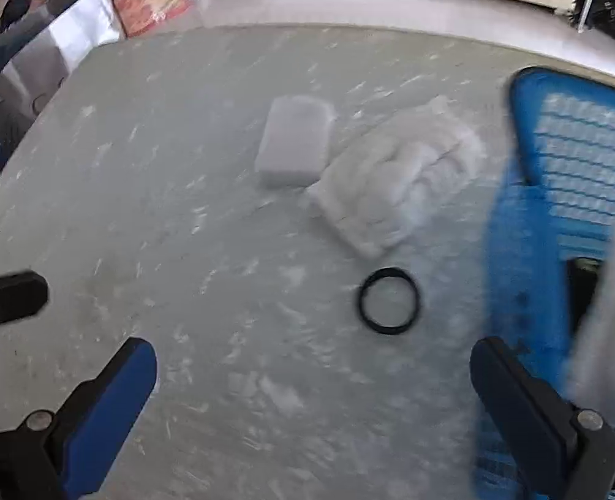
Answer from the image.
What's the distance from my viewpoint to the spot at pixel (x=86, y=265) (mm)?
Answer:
approximately 289 mm
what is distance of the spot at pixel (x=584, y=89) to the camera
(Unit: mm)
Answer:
approximately 159 mm
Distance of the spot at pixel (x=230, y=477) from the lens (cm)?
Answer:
approximately 20.7 cm
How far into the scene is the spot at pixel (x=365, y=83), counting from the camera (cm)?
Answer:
approximately 36.0 cm
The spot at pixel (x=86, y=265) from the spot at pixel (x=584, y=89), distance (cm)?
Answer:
approximately 39.3 cm
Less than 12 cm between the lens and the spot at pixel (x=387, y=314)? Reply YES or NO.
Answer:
NO
